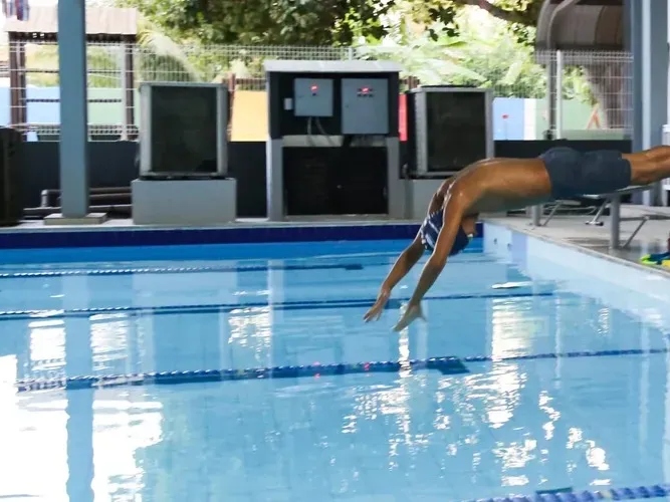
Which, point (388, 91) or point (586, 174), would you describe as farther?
point (388, 91)

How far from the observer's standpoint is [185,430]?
13.8 ft

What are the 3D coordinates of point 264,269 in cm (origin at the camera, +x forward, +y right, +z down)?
(939, -63, 17)

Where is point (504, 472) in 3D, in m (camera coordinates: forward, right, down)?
(3.58, 0.59, 0.77)

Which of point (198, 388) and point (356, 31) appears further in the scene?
point (356, 31)

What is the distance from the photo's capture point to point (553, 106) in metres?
13.5

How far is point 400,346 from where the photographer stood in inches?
230

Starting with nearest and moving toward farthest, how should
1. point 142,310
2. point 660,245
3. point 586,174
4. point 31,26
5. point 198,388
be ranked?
point 586,174 → point 198,388 → point 142,310 → point 660,245 → point 31,26

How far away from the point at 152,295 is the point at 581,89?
25.9 feet

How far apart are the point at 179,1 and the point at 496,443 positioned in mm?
13961

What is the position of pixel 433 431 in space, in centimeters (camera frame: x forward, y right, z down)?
(411, 39, 72)

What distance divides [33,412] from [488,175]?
2.19 meters

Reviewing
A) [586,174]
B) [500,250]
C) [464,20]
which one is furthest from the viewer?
[464,20]

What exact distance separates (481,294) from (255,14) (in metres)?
9.82

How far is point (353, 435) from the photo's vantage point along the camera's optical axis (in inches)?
161

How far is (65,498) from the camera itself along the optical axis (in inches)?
134

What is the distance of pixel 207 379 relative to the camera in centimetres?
512

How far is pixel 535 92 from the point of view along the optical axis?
13.8 metres

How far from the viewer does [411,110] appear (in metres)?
12.2

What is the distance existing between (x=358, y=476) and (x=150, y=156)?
8170mm

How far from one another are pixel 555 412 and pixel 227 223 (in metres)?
7.30

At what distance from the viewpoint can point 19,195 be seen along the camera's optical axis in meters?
11.3

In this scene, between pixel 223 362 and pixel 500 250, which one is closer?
pixel 223 362
